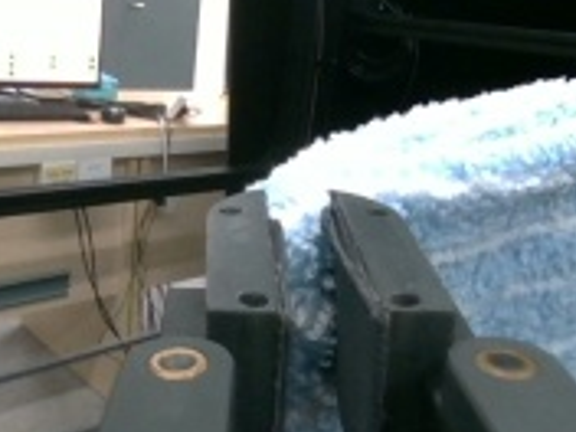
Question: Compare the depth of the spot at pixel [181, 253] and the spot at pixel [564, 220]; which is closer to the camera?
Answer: Looking at the spot at pixel [181, 253] and the spot at pixel [564, 220], the camera sits closer to the spot at pixel [564, 220].

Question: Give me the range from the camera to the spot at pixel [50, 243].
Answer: Relative to the camera, the spot at pixel [50, 243] sits at a depth of 1.55 meters.

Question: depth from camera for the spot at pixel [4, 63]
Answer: Looking through the camera, the spot at pixel [4, 63] is about 1.67 meters away.

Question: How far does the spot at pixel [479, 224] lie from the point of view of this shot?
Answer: The camera is separated from the spot at pixel [479, 224] by 0.14 meters.

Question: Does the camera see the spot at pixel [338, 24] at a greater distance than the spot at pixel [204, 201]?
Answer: nope

